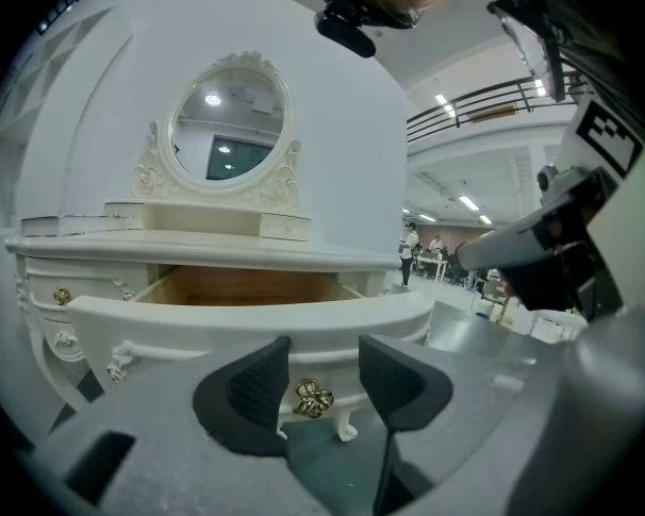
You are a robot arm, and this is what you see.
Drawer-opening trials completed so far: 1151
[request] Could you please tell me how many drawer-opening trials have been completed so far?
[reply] So far, 1151 drawer-opening trials have been completed.
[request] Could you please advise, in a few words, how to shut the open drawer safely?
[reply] Push its front gently and evenly.
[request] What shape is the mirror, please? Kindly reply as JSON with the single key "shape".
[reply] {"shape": "oval"}
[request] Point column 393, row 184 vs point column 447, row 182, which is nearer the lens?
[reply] point column 393, row 184
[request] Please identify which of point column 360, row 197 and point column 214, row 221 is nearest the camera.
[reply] point column 214, row 221
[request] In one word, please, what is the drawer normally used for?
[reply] Storage
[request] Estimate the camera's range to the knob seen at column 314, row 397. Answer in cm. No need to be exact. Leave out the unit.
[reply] 10
